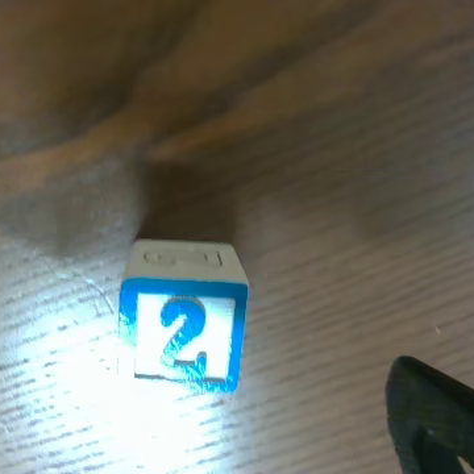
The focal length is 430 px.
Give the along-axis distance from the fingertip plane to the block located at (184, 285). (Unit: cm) 1.3 cm.
